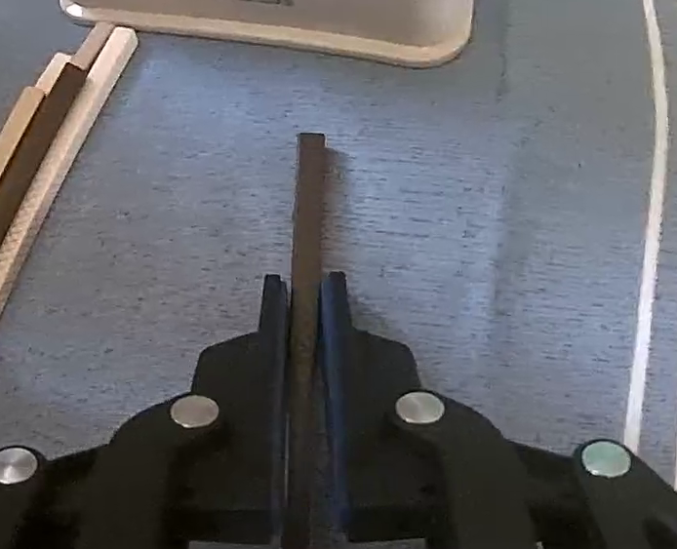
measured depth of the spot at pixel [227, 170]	5.7 inches.
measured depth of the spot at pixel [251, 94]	6.1 inches.
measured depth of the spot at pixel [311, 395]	4.9 inches.
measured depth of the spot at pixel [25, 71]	6.3 inches.
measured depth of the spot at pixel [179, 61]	6.3 inches.
